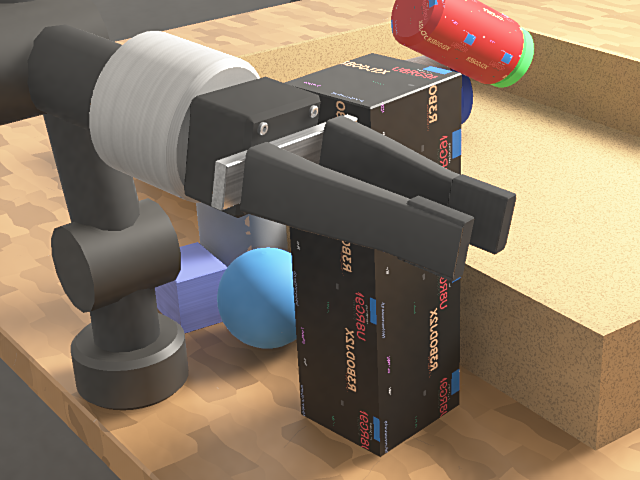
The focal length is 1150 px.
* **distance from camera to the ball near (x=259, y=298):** 73 centimeters.
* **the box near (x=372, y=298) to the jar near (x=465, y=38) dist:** 46 centimeters.
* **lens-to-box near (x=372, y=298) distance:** 61 centimeters.
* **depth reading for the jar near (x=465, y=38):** 100 centimeters.
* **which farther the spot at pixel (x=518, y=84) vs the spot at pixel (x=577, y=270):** The spot at pixel (x=518, y=84).
